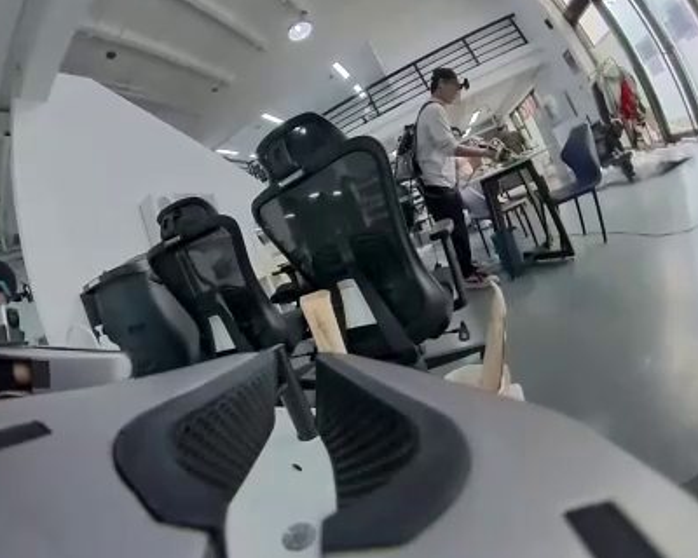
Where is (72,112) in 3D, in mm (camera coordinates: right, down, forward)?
(-2769, -1591, 1400)

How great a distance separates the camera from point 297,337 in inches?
45.28

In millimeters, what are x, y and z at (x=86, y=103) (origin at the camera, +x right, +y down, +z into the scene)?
(-2821, -1818, 1559)

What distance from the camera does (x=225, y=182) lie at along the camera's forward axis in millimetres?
3510

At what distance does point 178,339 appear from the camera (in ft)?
3.723

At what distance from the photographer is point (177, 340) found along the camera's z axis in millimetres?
1131

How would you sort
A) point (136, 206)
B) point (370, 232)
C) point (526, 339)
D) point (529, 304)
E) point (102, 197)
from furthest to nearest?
point (136, 206), point (102, 197), point (529, 304), point (526, 339), point (370, 232)

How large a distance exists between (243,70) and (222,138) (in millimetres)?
1918

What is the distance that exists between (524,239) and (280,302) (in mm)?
2089

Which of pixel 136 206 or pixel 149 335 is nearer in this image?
pixel 149 335

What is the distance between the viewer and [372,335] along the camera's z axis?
33.09 inches

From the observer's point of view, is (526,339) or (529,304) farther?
(529,304)

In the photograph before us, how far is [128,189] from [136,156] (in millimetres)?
543

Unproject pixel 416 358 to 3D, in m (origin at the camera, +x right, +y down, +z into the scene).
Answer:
(0.207, 0.244, 0.822)

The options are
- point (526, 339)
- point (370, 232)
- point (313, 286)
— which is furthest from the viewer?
point (526, 339)

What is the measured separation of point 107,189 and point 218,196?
160.0 centimetres

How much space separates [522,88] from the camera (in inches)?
167.28

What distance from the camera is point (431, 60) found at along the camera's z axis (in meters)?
4.324

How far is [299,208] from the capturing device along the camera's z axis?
80.3 cm

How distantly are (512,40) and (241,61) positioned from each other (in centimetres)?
618.2

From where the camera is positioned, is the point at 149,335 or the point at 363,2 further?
the point at 363,2

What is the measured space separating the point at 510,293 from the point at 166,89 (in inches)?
290.91

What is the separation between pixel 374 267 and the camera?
2.817ft
